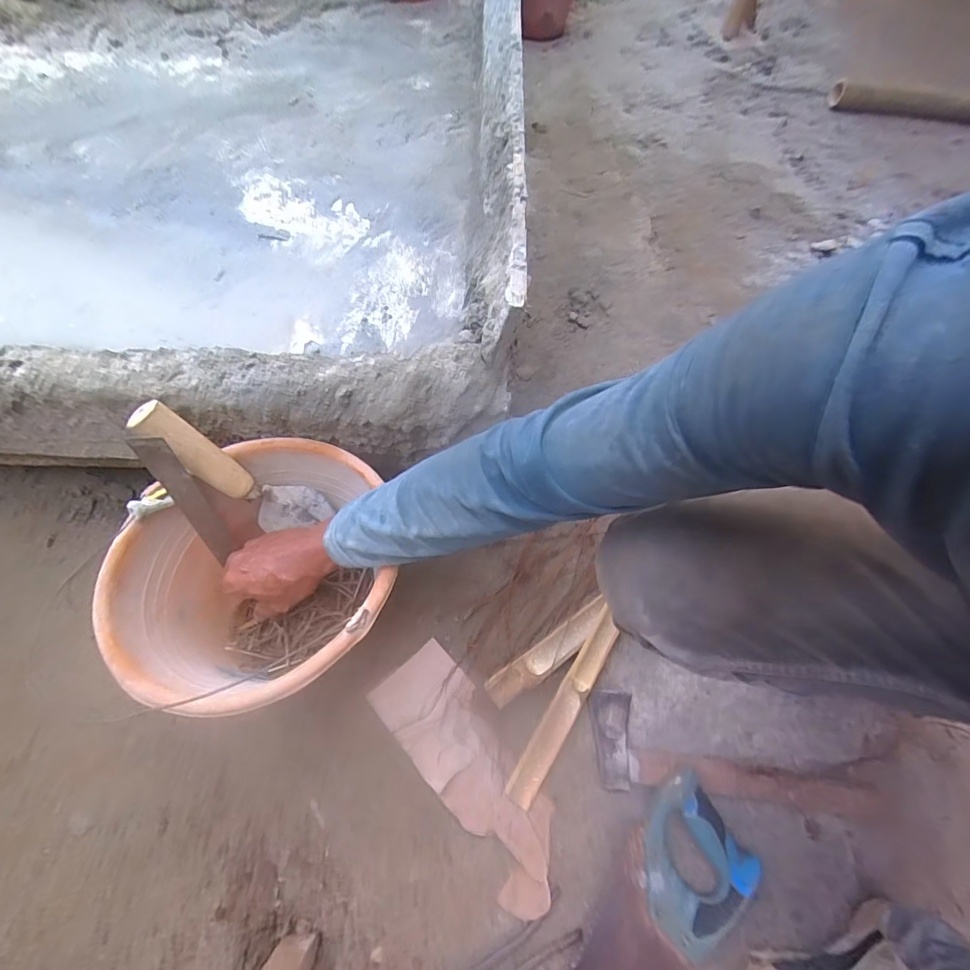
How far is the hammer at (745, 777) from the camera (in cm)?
53.0
